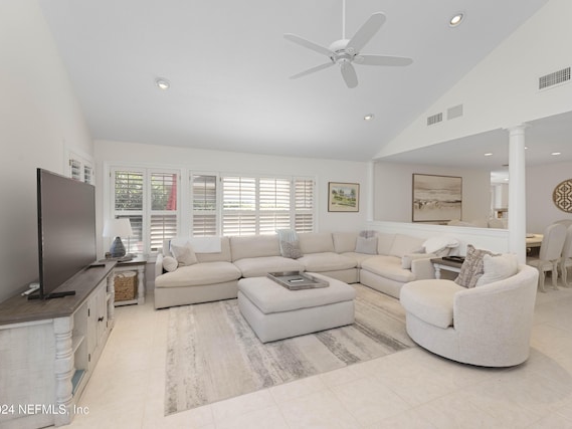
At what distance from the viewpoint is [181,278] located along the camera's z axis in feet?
12.6

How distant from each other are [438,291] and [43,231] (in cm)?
325

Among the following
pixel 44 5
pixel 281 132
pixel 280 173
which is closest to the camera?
pixel 44 5

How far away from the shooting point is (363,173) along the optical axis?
6.31 meters

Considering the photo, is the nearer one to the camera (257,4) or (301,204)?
(257,4)

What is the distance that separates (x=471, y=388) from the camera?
2.03m

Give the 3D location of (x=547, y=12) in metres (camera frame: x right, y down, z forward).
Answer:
(2.96, -2.29, 3.05)

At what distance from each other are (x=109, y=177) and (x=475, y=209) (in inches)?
325

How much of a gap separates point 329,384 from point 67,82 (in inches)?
159

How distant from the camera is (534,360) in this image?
237 centimetres

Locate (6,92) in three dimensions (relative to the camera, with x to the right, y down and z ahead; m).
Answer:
(-2.00, -0.88, 2.14)

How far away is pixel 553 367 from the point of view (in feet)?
7.40

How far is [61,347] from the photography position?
180 cm

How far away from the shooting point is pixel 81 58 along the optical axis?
3087 millimetres

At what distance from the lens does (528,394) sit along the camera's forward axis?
1.94 m

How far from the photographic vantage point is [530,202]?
6.94 meters

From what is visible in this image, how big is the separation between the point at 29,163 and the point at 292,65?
2741 mm

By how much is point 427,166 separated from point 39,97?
6859mm

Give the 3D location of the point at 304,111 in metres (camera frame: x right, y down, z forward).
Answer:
(0.28, -1.56, 4.24)

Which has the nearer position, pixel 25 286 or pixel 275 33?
pixel 25 286

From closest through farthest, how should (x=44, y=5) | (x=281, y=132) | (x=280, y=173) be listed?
(x=44, y=5) < (x=281, y=132) < (x=280, y=173)

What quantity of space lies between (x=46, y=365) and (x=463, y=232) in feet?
16.2

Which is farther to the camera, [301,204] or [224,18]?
[301,204]
